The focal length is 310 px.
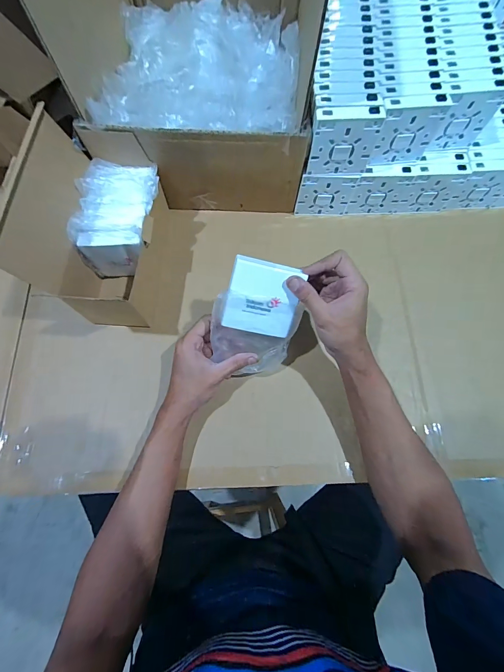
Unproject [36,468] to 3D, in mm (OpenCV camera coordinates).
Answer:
(-289, 177, 417)

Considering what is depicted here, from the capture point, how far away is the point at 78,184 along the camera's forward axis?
0.42m

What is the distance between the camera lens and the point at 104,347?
0.47 metres

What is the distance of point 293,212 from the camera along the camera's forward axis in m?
0.54

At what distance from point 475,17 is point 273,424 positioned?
0.64 metres

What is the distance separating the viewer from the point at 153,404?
0.45m

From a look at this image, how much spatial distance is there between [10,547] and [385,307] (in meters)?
1.33

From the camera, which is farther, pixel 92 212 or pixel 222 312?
pixel 92 212

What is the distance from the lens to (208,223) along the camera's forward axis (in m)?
0.54

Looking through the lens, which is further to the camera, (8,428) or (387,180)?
(387,180)

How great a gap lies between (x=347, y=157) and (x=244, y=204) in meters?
0.17

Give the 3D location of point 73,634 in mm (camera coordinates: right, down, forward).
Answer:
(-169, 283, 295)

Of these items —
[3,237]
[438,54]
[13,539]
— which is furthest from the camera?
[13,539]

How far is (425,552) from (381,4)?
2.361 feet

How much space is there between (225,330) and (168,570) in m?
0.37

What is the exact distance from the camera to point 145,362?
0.46 metres

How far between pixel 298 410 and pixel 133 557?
26.0 centimetres

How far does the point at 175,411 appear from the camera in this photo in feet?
1.27

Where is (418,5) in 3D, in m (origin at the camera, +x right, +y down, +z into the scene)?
(0.239, -0.473, 0.446)

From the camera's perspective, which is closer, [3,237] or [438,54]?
[3,237]

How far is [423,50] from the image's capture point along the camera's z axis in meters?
0.42

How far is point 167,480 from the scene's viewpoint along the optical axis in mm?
379

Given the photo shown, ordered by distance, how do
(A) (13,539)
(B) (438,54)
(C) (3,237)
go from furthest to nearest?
(A) (13,539), (B) (438,54), (C) (3,237)
